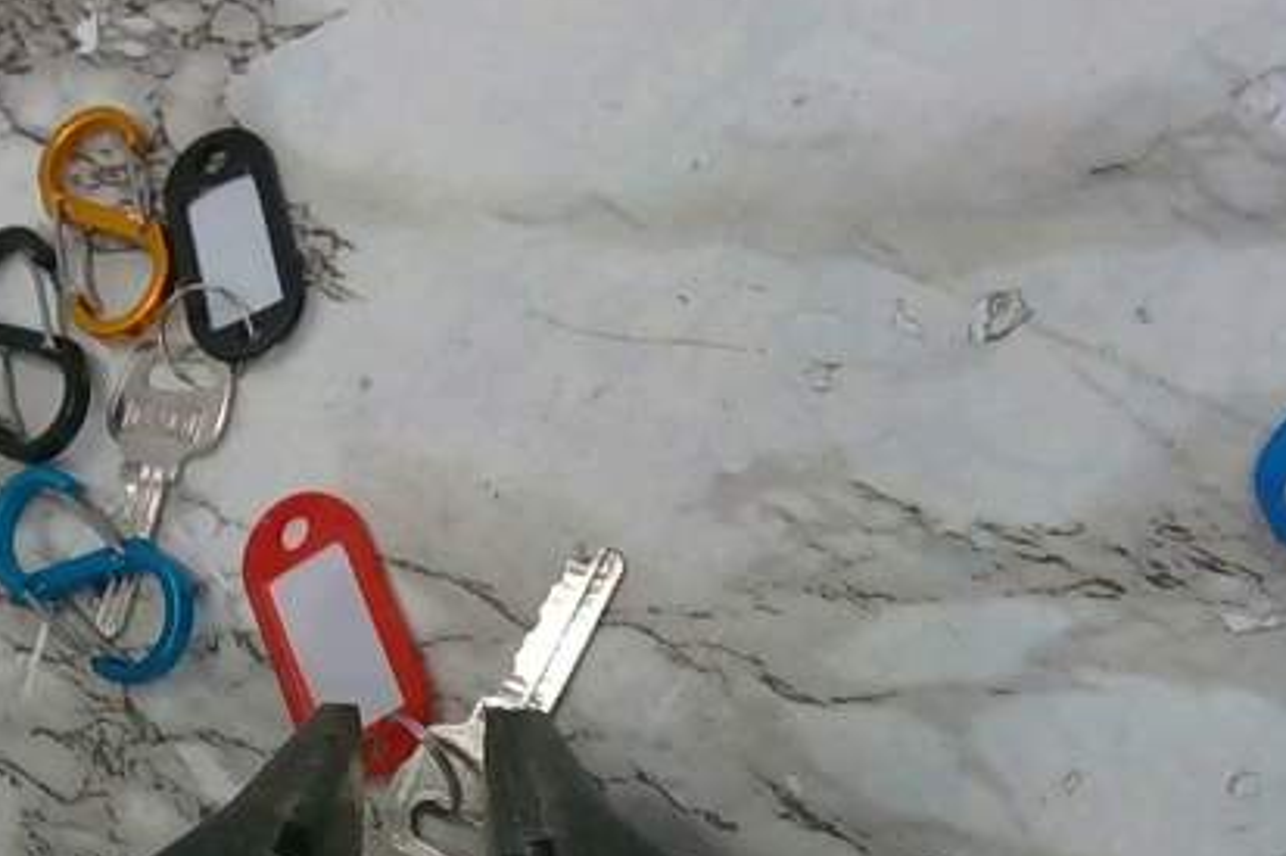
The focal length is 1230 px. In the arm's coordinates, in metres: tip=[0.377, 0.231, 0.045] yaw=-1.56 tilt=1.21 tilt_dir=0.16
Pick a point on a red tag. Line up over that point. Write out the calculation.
Red tag: pixel (337, 642)
Where the gripper would land: (507, 765)
Offset right in the picture: about -0.026 m
Offset up in the picture: about 0.020 m
Picture right, in the arm's axes = (cos(yaw), sin(yaw)) = (cos(-1.56), sin(-1.56)) = (0.011, -1.000)
Picture up, in the arm's axes = (-sin(yaw), cos(yaw)) = (1.000, 0.011)
Move = offset right * picture right + offset up * picture up = -0.026 * (0.011, -1.000) + 0.020 * (1.000, 0.011) = (0.020, 0.026) m
Target = tip + move = (0.377, 0.231) + (0.020, 0.026) = (0.397, 0.257) m
Length of the move = sqrt(0.020^2 + 0.026^2) = 0.033 m
Lined up to begin with (within 0.02 m)? 0.033 >= 0.02, so no
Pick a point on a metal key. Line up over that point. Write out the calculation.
Metal key: pixel (552, 649)
Where the gripper would land: (507, 765)
Offset right in the picture: about 0.008 m
Offset up in the picture: about 0.016 m
Picture right, in the arm's axes = (cos(yaw), sin(yaw)) = (cos(-1.56), sin(-1.56)) = (0.011, -1.000)
Picture up, in the arm's axes = (-sin(yaw), cos(yaw)) = (1.000, 0.011)
Move = offset right * picture right + offset up * picture up = 0.008 * (0.011, -1.000) + 0.016 * (1.000, 0.011) = (0.016, -0.008) m
Target = tip + move = (0.377, 0.231) + (0.016, -0.008) = (0.393, 0.223) m
Length of the move = sqrt(0.016^2 + (-0.008)^2) = 0.018 m
Lined up to begin with (within 0.02 m)? 0.018 < 0.02, so yes
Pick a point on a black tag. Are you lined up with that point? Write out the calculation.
Black tag: pixel (219, 197)
Where the gripper would land: (507, 765)
Offset right in the picture: about -0.051 m
Offset up in the picture: about 0.104 m
Picture right, in the arm's axes = (cos(yaw), sin(yaw)) = (cos(-1.56), sin(-1.56)) = (0.011, -1.000)
Picture up, in the arm's axes = (-sin(yaw), cos(yaw)) = (1.000, 0.011)
Move = offset right * picture right + offset up * picture up = -0.051 * (0.011, -1.000) + 0.104 * (1.000, 0.011) = (0.103, 0.052) m
Target = tip + move = (0.377, 0.231) + (0.103, 0.052) = (0.480, 0.283) m
Length of the move = sqrt(0.103^2 + 0.052^2) = 0.115 m
Lined up (within 0.02 m)? 0.115 >= 0.02, so no
